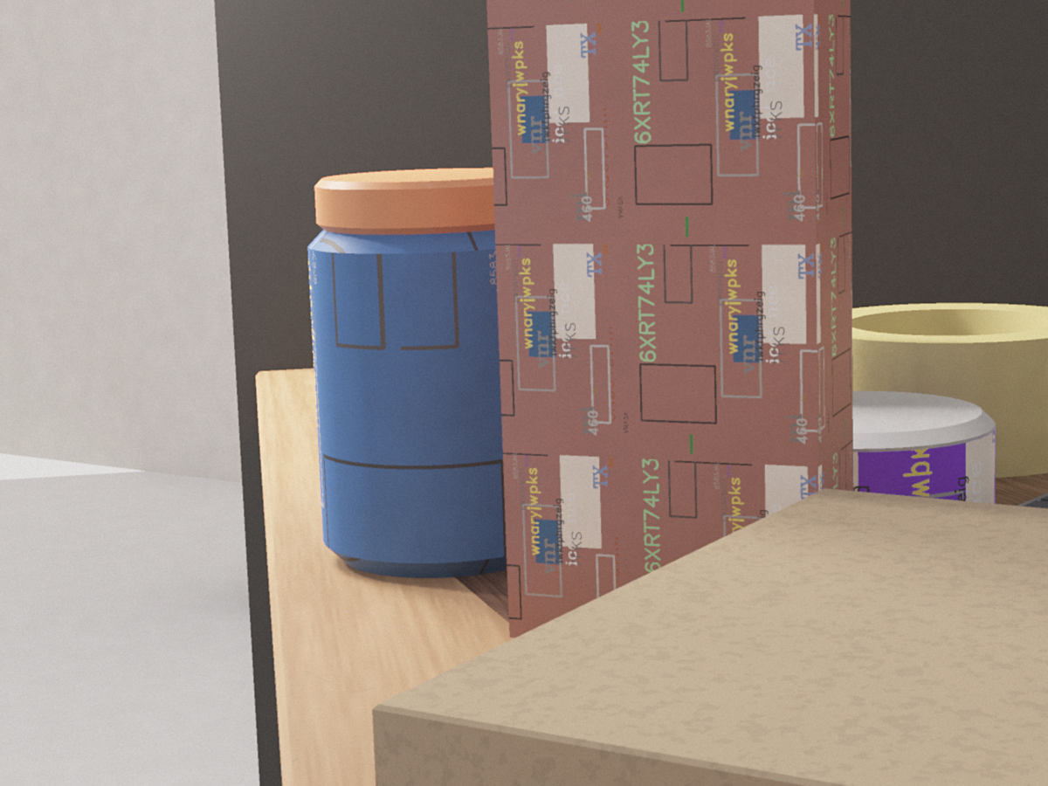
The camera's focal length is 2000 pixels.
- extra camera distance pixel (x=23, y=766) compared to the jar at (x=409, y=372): 231 centimetres.
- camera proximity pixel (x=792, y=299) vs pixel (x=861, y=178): Pixel (x=792, y=299).
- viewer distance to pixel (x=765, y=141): 47 centimetres.
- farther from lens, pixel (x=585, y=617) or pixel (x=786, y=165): Pixel (x=786, y=165).
